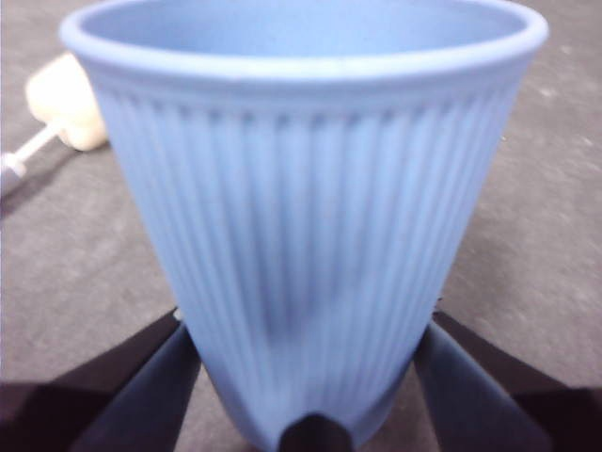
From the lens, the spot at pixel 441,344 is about 10 centimeters away.
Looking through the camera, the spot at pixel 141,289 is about 21 centimeters away.
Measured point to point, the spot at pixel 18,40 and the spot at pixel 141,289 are 37 centimeters apart.
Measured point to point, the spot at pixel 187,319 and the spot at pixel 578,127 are 30 centimeters apart.
